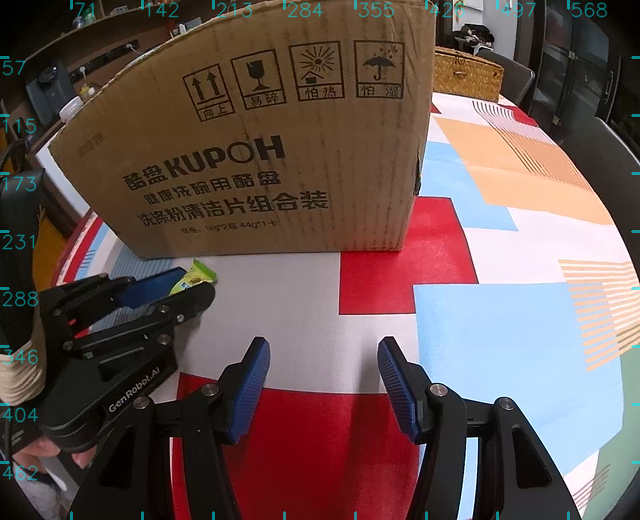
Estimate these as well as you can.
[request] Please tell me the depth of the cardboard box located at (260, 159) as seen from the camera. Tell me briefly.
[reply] 10 cm from the camera.
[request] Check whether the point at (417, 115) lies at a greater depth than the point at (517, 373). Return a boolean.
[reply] false
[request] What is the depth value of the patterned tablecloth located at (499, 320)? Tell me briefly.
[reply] Maybe 13 cm.
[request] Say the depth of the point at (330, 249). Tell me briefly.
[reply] I'd estimate 16 cm.
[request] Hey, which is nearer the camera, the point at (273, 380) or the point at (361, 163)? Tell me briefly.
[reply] That's the point at (361, 163).
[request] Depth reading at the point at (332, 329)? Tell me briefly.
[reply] Maybe 14 cm.
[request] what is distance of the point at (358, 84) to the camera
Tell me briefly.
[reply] Roughly 7 cm.
